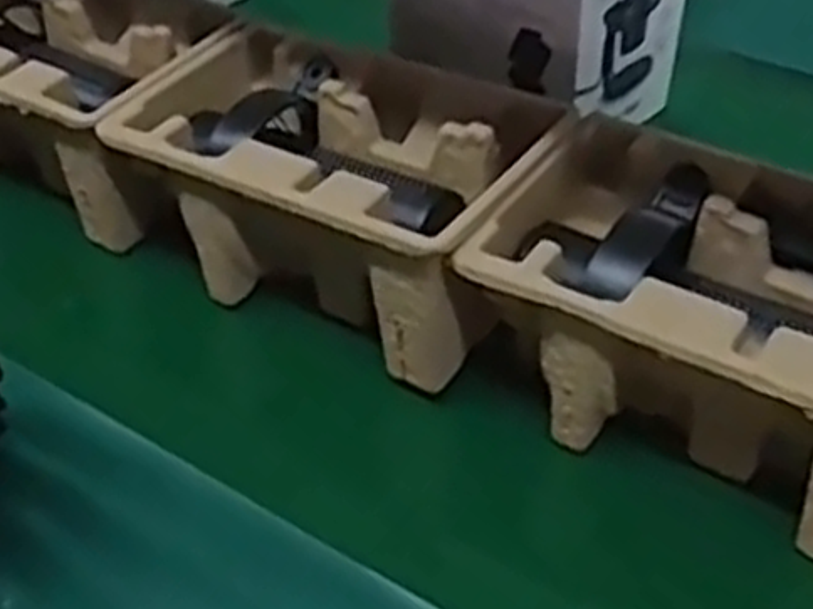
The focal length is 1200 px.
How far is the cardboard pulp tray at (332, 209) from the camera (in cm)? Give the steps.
Edge pixels: (103, 120), (461, 242)
Actual span: about 21.2 cm
Span in pixels = sqrt((461 - 103)^2 + (242 - 120)^2) = 378 px
Depth = focal length * actual span / span in pixels = 1200 * 21.2 / 378 = 67.3 cm
